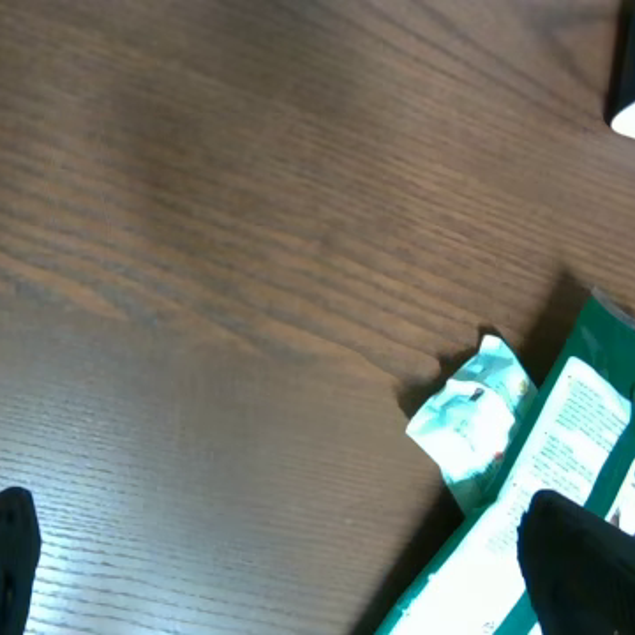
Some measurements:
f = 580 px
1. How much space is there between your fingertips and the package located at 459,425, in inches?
9.8 inches.
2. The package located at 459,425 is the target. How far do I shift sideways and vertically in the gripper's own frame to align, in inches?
4.2 inches to the right, 4.8 inches down.
